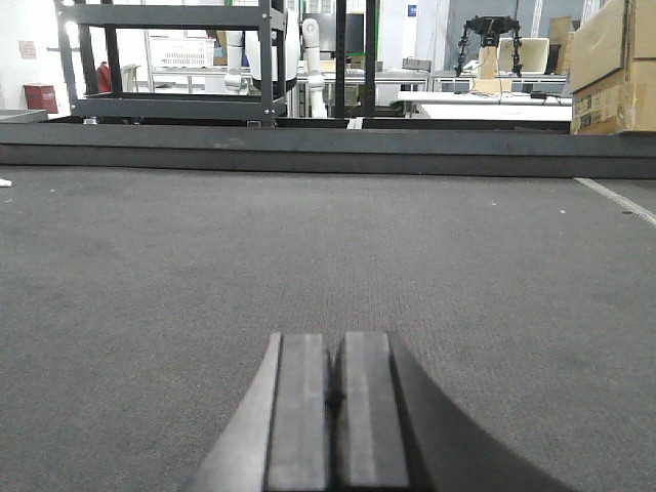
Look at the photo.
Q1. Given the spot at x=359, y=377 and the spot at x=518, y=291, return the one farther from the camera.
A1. spot at x=518, y=291

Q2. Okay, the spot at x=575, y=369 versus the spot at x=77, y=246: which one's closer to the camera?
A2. spot at x=575, y=369

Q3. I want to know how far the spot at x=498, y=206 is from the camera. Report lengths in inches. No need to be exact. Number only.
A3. 30

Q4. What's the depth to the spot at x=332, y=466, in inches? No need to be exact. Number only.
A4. 3

